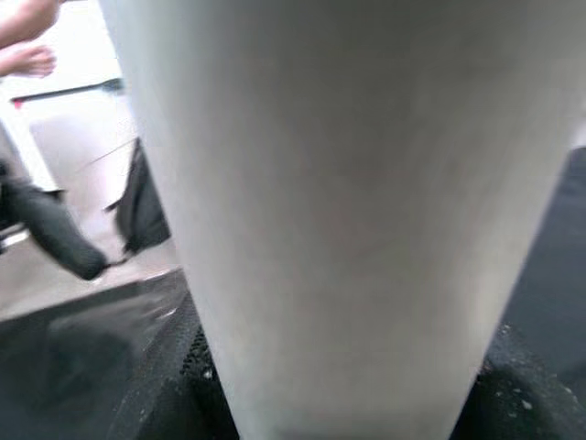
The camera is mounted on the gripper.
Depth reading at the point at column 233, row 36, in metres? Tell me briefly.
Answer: Depth: 0.036 metres.
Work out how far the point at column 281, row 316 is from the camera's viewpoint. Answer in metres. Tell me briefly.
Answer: That's 0.053 metres.
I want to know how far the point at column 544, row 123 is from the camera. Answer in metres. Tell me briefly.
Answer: Estimated at 0.041 metres.
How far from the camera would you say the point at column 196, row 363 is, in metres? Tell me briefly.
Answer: 0.061 metres, roughly.
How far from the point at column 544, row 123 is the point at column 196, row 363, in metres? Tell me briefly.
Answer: Roughly 0.059 metres in a straight line.
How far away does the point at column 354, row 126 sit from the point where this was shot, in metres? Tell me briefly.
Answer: 0.039 metres from the camera.
